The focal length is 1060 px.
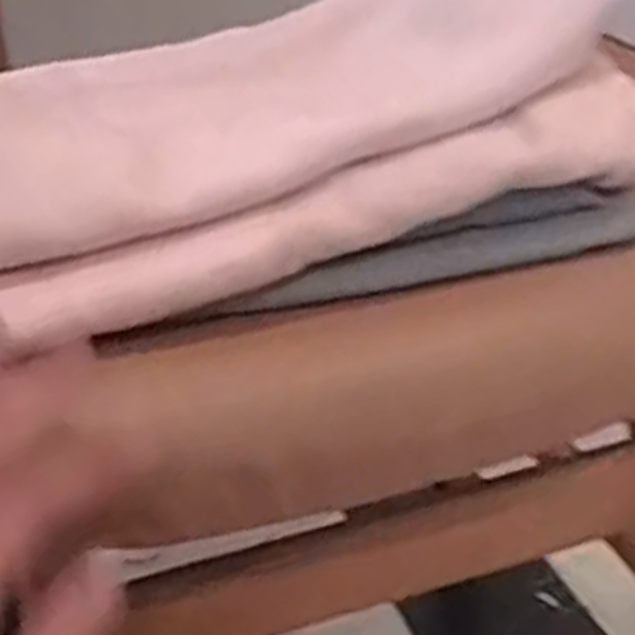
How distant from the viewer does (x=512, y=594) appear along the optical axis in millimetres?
943

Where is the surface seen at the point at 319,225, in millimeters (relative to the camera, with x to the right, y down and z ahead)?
(1, -37, 425)

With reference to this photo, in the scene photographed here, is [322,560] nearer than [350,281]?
No

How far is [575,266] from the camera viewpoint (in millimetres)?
435

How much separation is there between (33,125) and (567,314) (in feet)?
0.812

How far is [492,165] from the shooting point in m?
0.425

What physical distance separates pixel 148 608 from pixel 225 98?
0.236 metres

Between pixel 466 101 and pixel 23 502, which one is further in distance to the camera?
pixel 466 101

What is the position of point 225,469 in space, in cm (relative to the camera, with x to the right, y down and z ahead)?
(-3.4, 5.6, 38.3)

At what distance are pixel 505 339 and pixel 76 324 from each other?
6.53 inches

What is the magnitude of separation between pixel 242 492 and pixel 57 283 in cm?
10.9

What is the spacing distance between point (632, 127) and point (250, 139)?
6.14 inches

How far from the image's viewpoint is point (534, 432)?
414 mm

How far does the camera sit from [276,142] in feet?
1.436

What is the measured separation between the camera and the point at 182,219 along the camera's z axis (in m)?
0.416

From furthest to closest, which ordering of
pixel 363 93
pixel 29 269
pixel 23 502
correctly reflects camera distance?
1. pixel 363 93
2. pixel 29 269
3. pixel 23 502

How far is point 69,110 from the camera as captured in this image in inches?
19.25

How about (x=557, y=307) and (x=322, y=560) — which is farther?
(x=322, y=560)

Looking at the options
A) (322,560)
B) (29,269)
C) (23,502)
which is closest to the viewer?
(23,502)

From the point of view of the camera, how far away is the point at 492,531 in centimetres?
52.2

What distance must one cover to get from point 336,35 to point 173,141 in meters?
0.118

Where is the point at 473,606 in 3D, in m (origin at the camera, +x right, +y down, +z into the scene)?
(0.144, 0.268, 0.969)

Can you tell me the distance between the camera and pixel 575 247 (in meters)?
0.441
